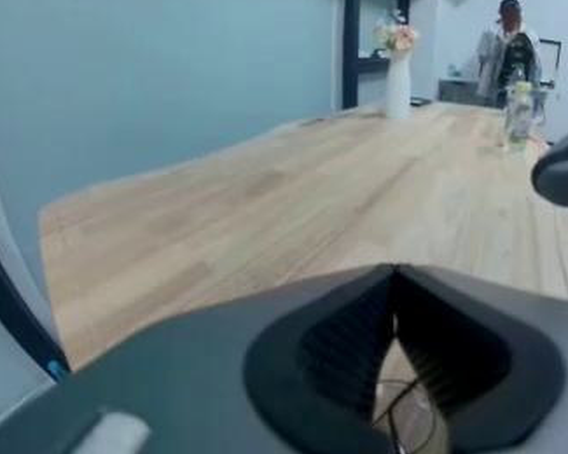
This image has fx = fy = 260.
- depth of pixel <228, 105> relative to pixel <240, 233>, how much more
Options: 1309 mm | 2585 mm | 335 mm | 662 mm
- 662 mm
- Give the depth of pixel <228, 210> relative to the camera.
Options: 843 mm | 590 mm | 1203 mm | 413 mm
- 413 mm
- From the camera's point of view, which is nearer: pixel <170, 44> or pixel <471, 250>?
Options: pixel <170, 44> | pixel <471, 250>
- pixel <471, 250>
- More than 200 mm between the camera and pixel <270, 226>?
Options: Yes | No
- Yes
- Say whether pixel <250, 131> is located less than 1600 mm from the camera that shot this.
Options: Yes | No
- Yes
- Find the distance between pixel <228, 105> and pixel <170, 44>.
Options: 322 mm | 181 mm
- 322 mm
